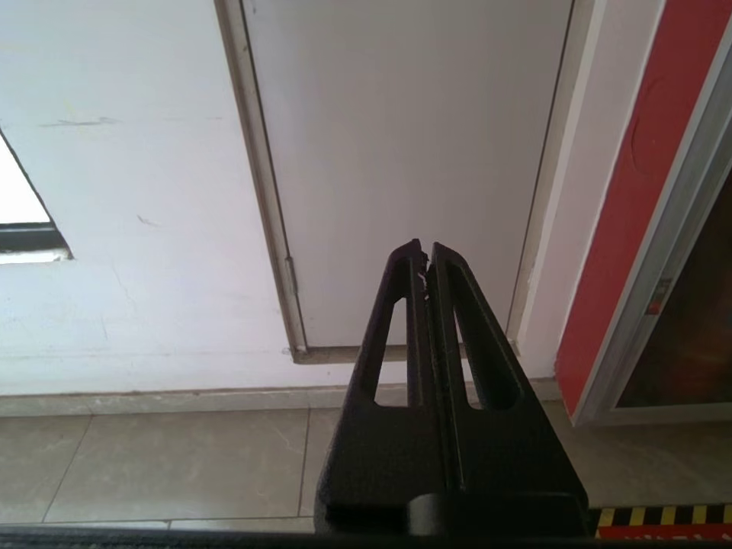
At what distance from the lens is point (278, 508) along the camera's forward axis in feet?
3.73

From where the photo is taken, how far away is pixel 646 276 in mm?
790

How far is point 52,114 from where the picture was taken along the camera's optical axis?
823mm

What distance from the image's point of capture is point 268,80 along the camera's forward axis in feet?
2.65

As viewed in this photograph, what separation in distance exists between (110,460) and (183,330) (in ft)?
1.34

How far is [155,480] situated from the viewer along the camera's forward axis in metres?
1.20

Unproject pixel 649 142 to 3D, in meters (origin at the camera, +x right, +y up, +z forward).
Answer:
(0.436, 0.204, 0.745)

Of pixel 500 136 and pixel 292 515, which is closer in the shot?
pixel 500 136

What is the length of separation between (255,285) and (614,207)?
71.7 cm

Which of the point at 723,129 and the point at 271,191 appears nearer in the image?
the point at 723,129

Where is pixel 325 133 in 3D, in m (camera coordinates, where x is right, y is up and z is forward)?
(-0.070, 0.245, 0.865)

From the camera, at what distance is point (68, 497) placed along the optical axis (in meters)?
1.19

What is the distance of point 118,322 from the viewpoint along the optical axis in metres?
1.14

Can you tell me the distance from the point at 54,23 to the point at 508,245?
0.86 meters

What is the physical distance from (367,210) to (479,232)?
0.767 feet

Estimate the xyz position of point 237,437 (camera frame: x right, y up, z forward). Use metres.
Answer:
(-0.327, -0.414, 1.264)

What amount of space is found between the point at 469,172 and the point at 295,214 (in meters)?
0.34

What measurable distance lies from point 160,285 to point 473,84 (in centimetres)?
74.5

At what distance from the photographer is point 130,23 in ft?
2.39

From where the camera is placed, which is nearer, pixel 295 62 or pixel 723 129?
pixel 723 129

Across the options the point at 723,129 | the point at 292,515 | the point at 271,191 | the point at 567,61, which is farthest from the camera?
the point at 292,515

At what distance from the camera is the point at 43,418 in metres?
1.34

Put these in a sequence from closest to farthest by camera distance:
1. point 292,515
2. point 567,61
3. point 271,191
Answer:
1. point 567,61
2. point 271,191
3. point 292,515
